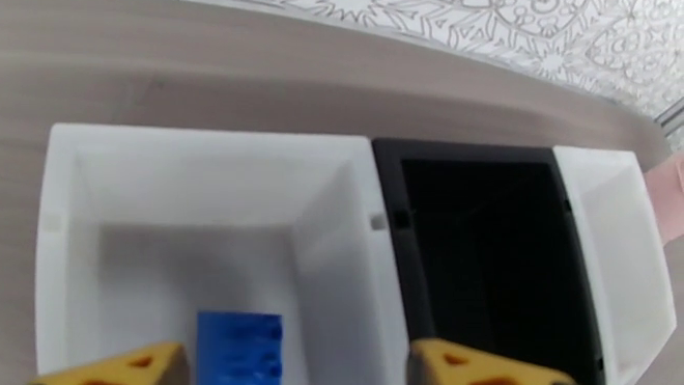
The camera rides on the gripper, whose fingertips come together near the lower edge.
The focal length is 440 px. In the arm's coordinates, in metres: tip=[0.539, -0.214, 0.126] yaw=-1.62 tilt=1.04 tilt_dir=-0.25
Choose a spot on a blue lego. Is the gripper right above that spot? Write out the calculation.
Blue lego: at (238, 346)
Going straight down, the gripper lands at: (232, 371)
Offset right in the picture ≈ 0.003 m
Offset up in the picture ≈ 0.011 m
Picture right, in the arm's axes = (cos(yaw), sin(yaw)) = (cos(-1.62), sin(-1.62)) = (-0.049, -0.999)
Picture up, in the arm's axes = (-sin(yaw), cos(yaw)) = (0.999, -0.049)
Move = offset right · picture right + offset up · picture up = 0.003 · (-0.049, -0.999) + 0.011 · (0.999, -0.049) = (0.011, -0.004) m
Target = tip + move = (0.539, -0.214) + (0.011, -0.004) = (0.550, -0.218) m
Distance to move = √(0.011² + (-0.004)²) = 0.012 m
Lined up (within 0.02 m)? 0.012 < 0.02, so yes
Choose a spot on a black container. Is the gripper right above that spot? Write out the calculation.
Black container: at (486, 244)
Going straight down, the gripper lands at: (232, 371)
Offset right in the picture ≈ 0.158 m
Offset up in the picture ≈ 0.071 m
Picture right, in the arm's axes = (cos(yaw), sin(yaw)) = (cos(-1.62), sin(-1.62)) = (-0.049, -0.999)
Picture up, in the arm's axes = (-sin(yaw), cos(yaw)) = (0.999, -0.049)
Move = offset right · picture right + offset up · picture up = 0.158 · (-0.049, -0.999) + 0.071 · (0.999, -0.049) = (0.063, -0.161) m
Target = tip + move = (0.539, -0.214) + (0.063, -0.161) = (0.602, -0.375) m
Distance to move = √(0.063² + (-0.161)²) = 0.173 m
Lined up (within 0.02 m)? 0.173 ≥ 0.02, so no
